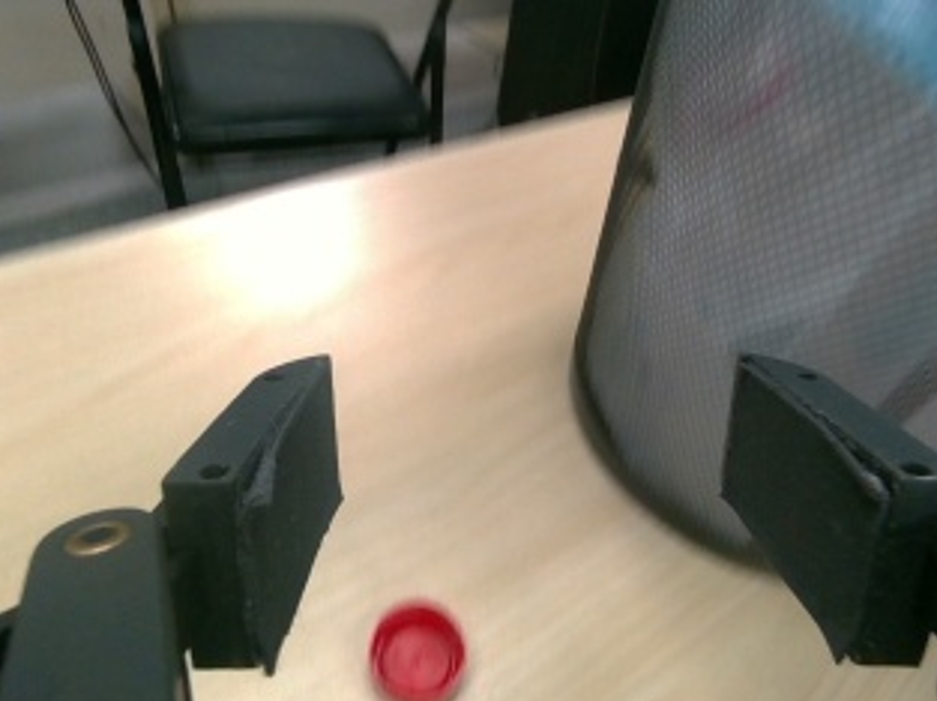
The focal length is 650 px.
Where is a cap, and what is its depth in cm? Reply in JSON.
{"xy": [417, 657], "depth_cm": 22.0}
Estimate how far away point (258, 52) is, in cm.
102.6
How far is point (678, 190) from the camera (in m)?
0.207
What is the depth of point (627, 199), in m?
0.240
